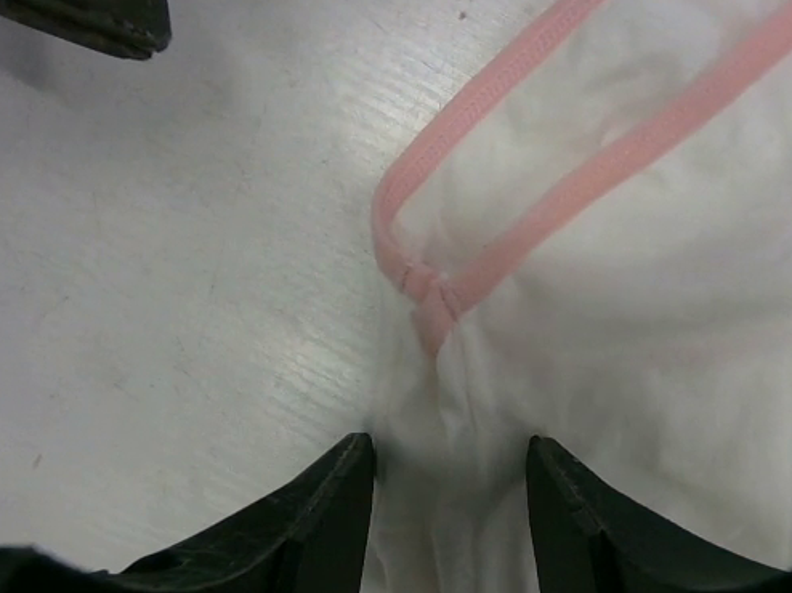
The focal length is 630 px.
A speaker who always confuses left and right asks for 'the right one' of the pink edging near (444, 298) and the small white pink-edged cloth brief near (672, 241) in this picture. Which do they actually want, the pink edging near (444, 298) or the small white pink-edged cloth brief near (672, 241)? the pink edging
With the gripper at the image centre, which of its sides is less likely to bump the small white pink-edged cloth brief near (672, 241), right or left? left
